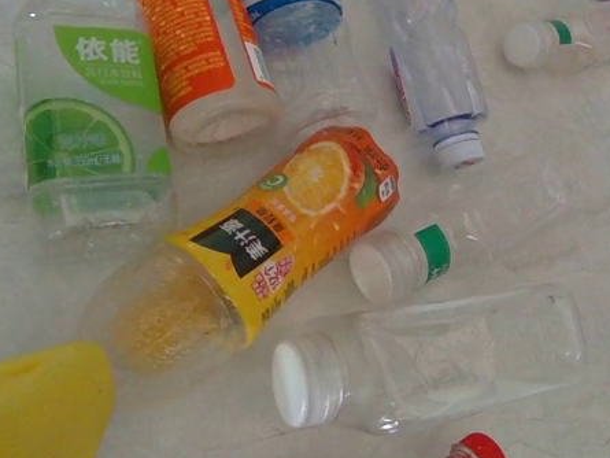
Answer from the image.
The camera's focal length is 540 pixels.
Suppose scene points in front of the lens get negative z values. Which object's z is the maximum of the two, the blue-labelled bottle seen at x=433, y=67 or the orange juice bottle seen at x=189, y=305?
The orange juice bottle.
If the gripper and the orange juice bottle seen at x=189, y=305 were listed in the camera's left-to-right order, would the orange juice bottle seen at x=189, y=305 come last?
No.
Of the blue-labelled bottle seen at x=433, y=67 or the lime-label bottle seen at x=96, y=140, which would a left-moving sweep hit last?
The lime-label bottle.
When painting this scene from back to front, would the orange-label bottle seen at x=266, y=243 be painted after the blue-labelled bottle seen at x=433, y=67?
Yes.
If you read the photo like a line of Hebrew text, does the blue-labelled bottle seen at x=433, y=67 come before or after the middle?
Before.
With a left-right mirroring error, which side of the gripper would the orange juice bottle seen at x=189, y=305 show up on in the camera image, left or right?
Right.
